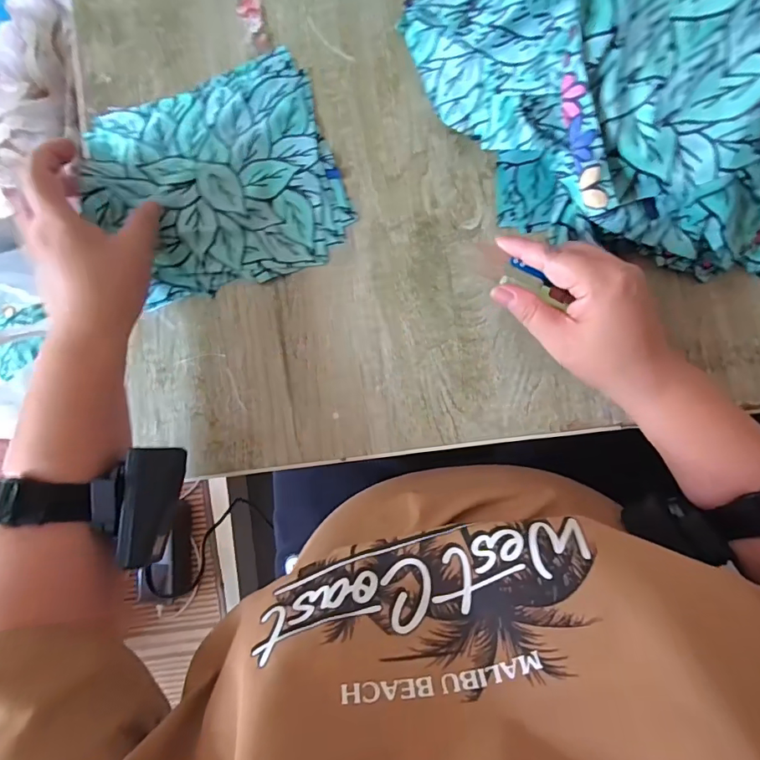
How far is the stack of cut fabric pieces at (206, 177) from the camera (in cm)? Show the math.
Opposite edges: (83, 215), (322, 133)
True size: about 19.1 cm
Apparent size = sqrt((322 - 83)^2 + (215 - 133)^2) = 253 px
Focal length: about 470 px
Distance = focal length * true size / apparent size = 470 * 19.1 / 253 = 35.5 cm
